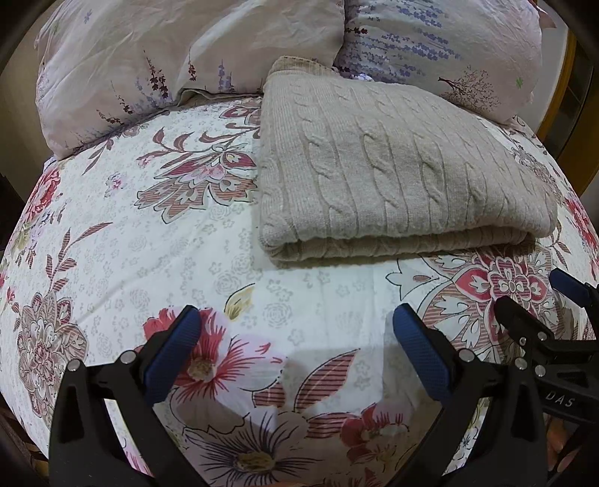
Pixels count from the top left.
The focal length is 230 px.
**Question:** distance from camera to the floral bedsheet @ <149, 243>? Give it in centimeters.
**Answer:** 13.2

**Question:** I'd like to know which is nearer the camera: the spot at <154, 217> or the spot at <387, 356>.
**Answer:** spot at <387, 356>

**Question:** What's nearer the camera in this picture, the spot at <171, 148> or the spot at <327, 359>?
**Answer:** spot at <327, 359>

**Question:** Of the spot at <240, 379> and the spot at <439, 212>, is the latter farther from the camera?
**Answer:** yes

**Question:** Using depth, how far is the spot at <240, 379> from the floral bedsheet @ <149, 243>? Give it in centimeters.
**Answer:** 10.4

